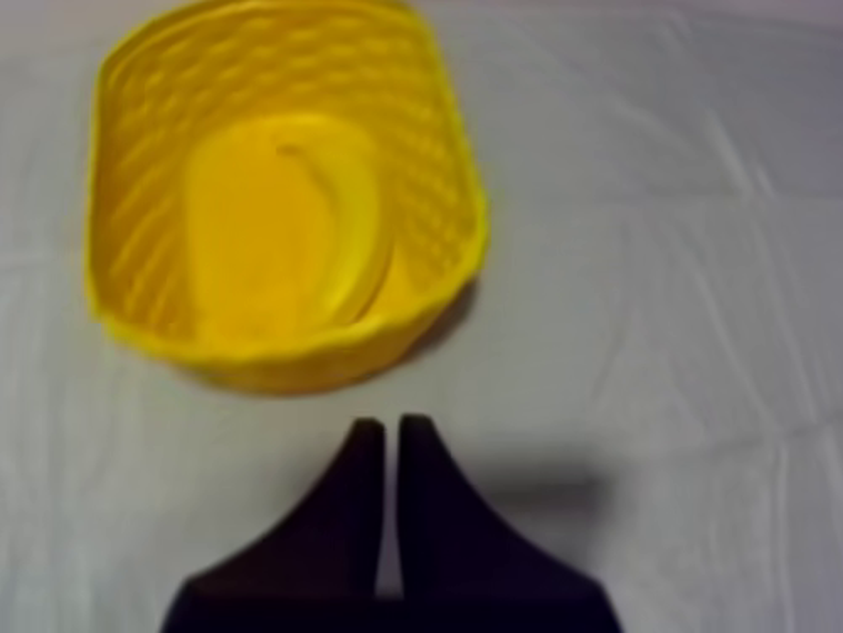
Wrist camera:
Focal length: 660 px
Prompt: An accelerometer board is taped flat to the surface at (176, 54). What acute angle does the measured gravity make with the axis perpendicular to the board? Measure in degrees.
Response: approximately 78°

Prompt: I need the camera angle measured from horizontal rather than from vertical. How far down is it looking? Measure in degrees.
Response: approximately 67°

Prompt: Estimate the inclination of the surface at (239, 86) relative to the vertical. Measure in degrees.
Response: approximately 5°

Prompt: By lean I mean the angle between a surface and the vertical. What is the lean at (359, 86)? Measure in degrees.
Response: approximately 12°

